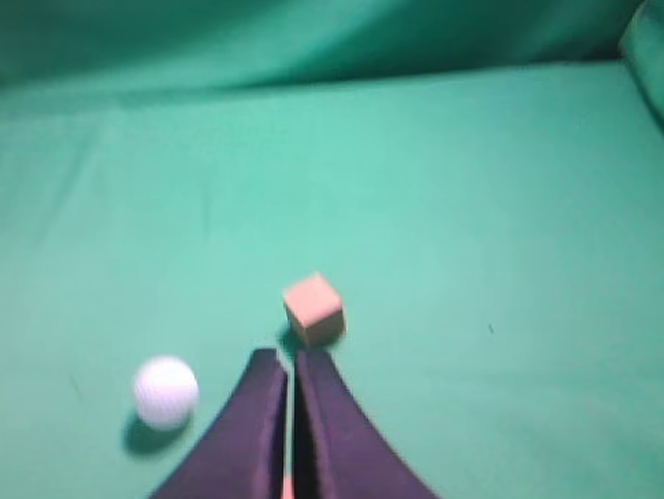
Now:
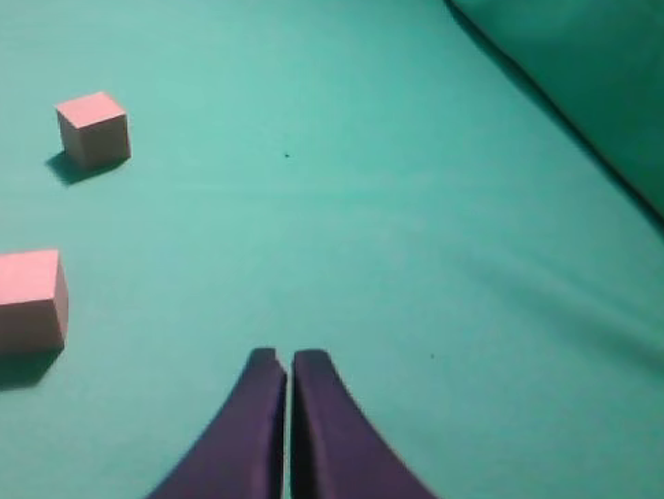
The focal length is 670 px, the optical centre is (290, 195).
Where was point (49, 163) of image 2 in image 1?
[279, 339]
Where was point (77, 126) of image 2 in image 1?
[303, 323]
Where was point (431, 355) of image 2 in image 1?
out of view
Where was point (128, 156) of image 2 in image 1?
[346, 331]
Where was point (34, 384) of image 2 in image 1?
out of view
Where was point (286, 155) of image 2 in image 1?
[487, 328]
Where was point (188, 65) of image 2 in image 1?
[387, 210]
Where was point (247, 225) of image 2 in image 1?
[456, 418]
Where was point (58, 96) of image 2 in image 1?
[281, 256]
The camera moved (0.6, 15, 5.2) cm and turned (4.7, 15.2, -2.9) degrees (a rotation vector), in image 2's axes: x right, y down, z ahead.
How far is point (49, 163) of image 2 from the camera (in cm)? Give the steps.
Match in image 1: (279, 339)
Lens distortion: small
With the camera's turn undone = (279, 339) rotated by (-4.7, -15.2, 2.9) degrees = (84, 400)
Shift in y = 400 − 163 = 237 px
Pixels from centre = 400 − 195 = 205 px
Depth = (focal length × move down − pixels from centre × move ahead) / shift = (670 × 15 − 205 × 5.2) / 237 = (10050 − 1066) / 237 = 8984 / 237 = 37.9 cm
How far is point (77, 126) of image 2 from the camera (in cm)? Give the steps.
Match in image 1: (303, 323)
Lens distortion: small
With the camera's turn undone = (303, 323) rotated by (-4.7, -15.2, 2.9) degrees = (112, 382)
Shift in y = 382 − 126 = 256 px
Pixels from centre = 382 − 195 = 187 px
Depth = (focal length × move down − pixels from centre × move ahead) / shift = (670 × 15 − 187 × 5.2) / 256 = (10050 − 972.4) / 256 = 9077.6 / 256 = 35.5 cm
